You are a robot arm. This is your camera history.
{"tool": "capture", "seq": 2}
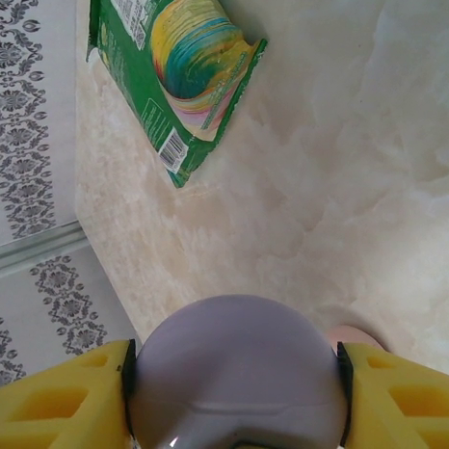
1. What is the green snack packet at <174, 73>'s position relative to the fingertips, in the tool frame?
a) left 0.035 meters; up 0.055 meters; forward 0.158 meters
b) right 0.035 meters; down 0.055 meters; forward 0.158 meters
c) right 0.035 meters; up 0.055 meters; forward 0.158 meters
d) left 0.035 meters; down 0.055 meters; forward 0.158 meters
a
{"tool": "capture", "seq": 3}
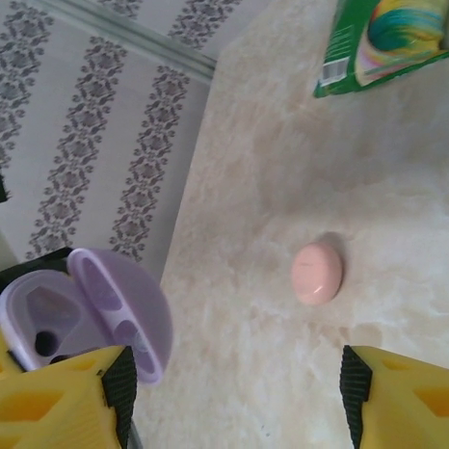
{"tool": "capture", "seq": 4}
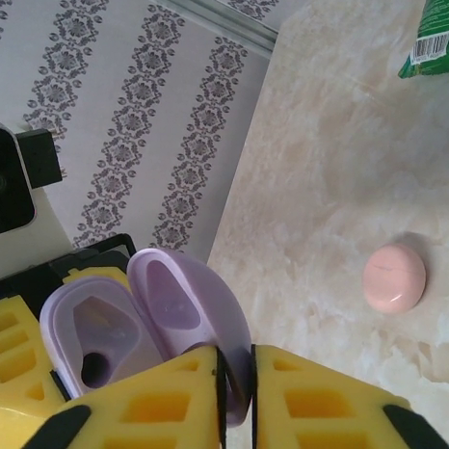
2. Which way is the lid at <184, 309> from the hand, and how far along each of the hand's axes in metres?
left 0.014 meters; up 0.009 meters; forward 0.010 meters
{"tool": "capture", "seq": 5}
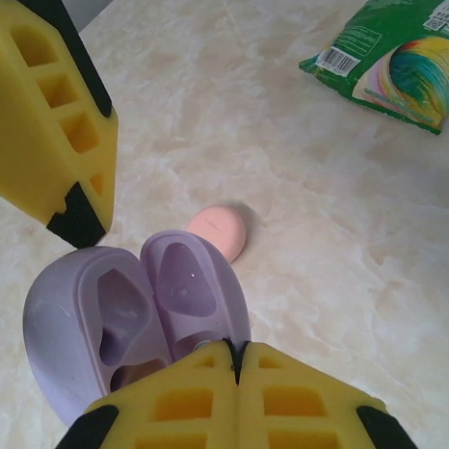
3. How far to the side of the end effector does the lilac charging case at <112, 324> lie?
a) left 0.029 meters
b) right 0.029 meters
a
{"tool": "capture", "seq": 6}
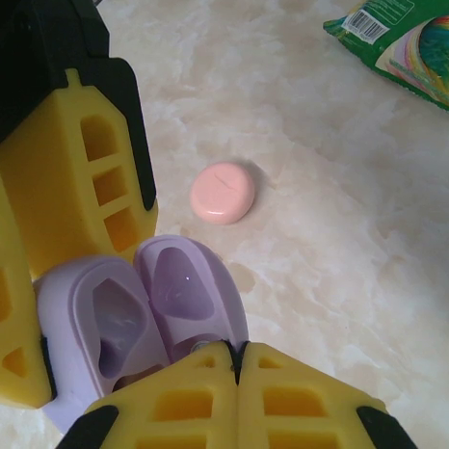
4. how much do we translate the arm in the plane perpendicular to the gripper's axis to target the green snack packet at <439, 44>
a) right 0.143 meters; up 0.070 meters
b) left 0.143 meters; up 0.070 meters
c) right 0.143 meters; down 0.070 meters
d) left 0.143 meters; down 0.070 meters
a
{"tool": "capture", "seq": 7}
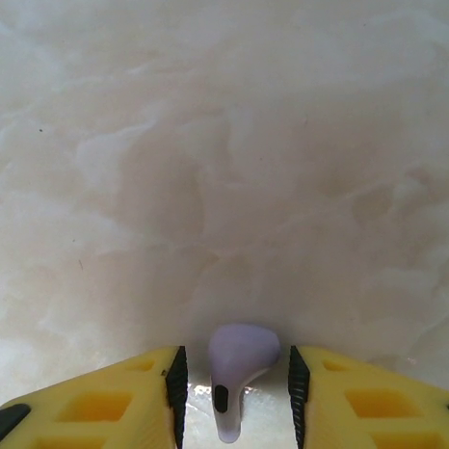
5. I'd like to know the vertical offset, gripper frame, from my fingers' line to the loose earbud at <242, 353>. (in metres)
up 0.005 meters
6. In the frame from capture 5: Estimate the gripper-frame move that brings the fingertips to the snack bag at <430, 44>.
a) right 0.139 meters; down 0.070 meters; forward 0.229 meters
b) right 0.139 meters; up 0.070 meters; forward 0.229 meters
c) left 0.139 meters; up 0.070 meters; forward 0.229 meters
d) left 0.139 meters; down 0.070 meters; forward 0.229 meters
b
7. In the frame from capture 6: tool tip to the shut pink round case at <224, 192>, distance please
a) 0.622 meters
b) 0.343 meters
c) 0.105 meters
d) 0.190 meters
d
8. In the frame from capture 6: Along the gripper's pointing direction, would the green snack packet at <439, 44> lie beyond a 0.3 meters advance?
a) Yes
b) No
b
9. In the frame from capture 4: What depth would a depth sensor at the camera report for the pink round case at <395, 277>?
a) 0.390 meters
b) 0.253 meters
b
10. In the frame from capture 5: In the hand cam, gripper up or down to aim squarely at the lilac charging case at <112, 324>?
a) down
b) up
b
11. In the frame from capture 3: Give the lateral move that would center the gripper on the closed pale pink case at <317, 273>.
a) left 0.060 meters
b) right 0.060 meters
b
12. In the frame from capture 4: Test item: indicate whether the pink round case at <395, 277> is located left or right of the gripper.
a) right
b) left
a
